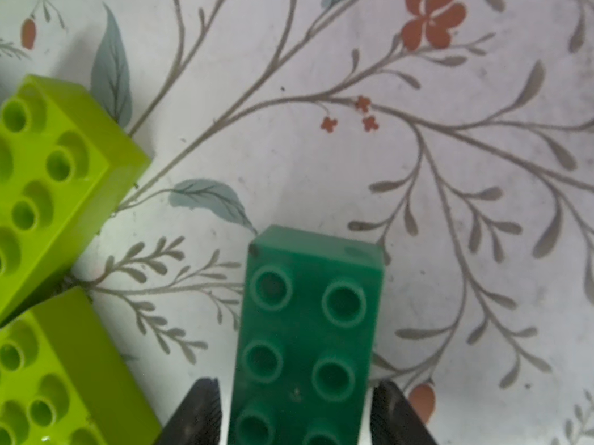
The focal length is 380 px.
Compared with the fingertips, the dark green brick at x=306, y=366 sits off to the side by 2 mm to the right.
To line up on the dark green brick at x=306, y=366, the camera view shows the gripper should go up.
